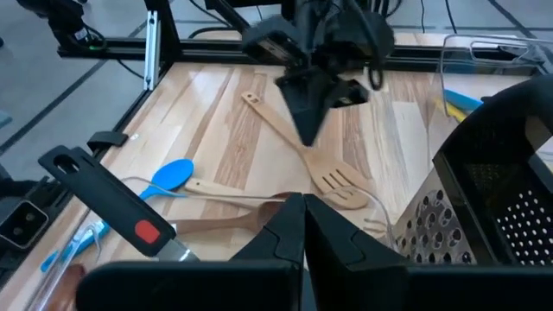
Subtracting the depth of the surface at (455, 176) from that of the surface at (276, 125) gives 30.6 cm.
Subtracting the depth of the surface at (39, 277) from that of the surface at (209, 79) gives 26.2 cm.
Subtracting the depth of the surface at (370, 231) from that of the surface at (254, 64) gives 27.5 cm.
The surface at (333, 245) sits 6.5 cm from the camera.
